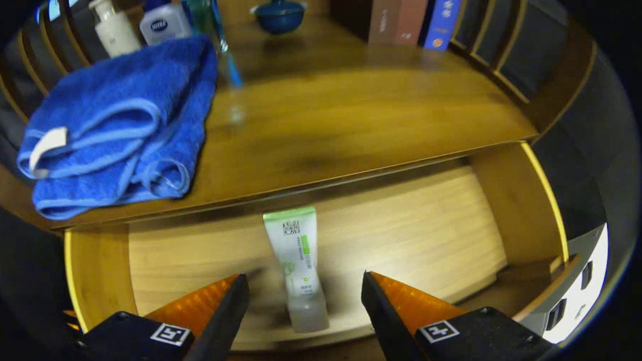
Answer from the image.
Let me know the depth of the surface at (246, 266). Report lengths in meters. Approximately 0.222 metres.
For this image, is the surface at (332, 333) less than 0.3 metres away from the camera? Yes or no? Yes.
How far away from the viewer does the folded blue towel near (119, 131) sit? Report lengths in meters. Approximately 0.102 metres.
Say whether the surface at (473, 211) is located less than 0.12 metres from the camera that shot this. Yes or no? No.
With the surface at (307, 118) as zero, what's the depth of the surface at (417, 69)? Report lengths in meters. Approximately 0.042 metres.
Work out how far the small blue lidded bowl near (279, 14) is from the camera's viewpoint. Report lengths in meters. Approximately 0.207 metres.
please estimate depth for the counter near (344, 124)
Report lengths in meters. Approximately 0.168 metres.
